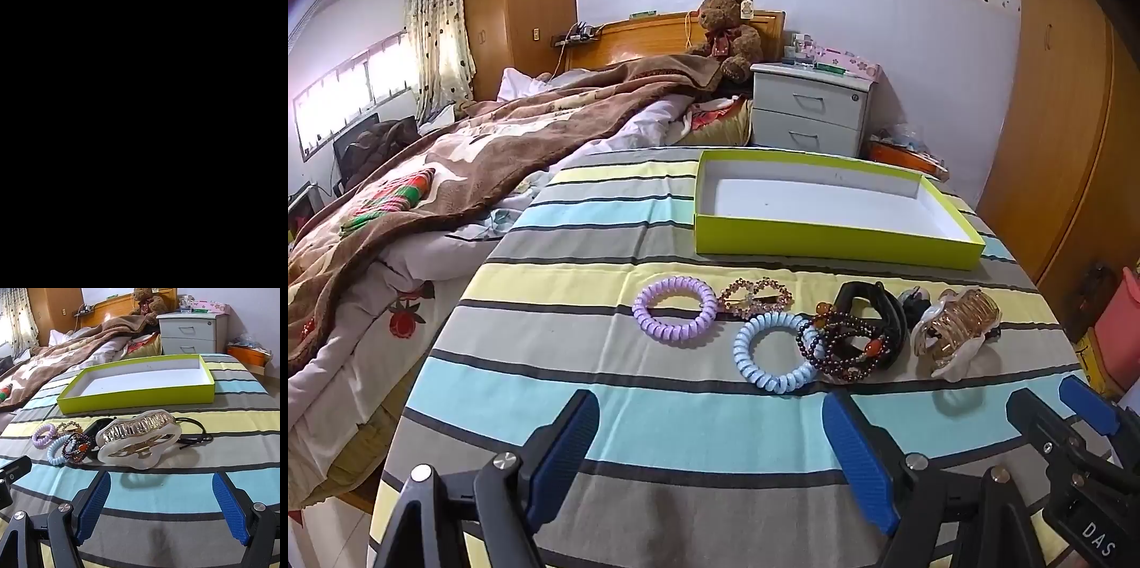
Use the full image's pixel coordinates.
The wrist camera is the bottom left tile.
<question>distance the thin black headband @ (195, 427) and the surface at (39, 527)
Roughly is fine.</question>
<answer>20 cm</answer>
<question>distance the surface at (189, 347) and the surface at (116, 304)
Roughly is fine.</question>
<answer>115 cm</answer>
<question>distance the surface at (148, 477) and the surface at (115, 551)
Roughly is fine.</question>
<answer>8 cm</answer>
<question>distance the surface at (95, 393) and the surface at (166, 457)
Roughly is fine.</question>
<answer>22 cm</answer>
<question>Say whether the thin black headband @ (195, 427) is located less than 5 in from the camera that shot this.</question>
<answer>no</answer>
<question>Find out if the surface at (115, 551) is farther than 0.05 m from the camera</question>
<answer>yes</answer>
